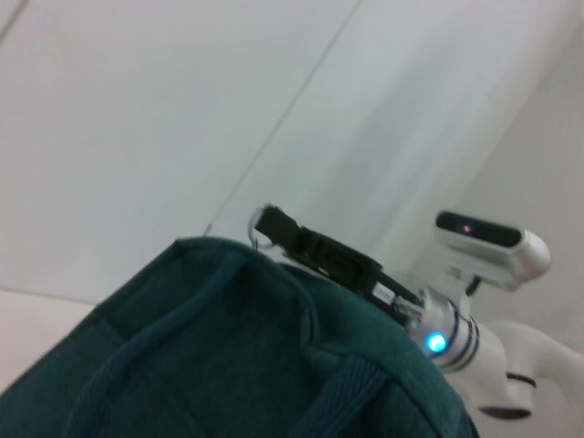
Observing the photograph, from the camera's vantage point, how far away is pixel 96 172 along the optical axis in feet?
1.808

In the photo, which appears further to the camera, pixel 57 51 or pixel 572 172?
pixel 572 172

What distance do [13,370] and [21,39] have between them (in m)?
0.262

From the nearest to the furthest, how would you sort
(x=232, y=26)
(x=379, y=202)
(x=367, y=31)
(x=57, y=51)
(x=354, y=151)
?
(x=57, y=51), (x=232, y=26), (x=367, y=31), (x=354, y=151), (x=379, y=202)

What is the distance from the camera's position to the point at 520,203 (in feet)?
4.902

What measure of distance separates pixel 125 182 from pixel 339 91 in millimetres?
350

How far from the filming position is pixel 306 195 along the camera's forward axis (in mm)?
889

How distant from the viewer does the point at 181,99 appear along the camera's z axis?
578mm

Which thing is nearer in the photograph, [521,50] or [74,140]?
[74,140]

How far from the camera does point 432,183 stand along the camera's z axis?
1304 mm

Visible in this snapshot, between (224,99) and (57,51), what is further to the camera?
(224,99)

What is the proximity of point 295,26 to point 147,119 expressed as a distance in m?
0.211

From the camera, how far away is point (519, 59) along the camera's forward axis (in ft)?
4.114

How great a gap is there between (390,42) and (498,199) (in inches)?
33.14

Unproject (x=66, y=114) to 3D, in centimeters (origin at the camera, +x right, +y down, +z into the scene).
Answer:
(-19.3, -9.4, 49.3)

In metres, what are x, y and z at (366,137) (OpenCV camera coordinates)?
(0.134, -0.141, 0.926)

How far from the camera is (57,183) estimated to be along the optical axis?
0.526m

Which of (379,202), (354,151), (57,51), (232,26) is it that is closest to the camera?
(57,51)

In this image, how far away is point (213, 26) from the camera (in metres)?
0.557

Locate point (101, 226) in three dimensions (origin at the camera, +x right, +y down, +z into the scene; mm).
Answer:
(-196, 5, 595)

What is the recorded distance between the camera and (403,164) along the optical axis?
3.633ft

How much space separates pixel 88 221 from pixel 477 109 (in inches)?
37.14

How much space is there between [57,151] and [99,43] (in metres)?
0.104
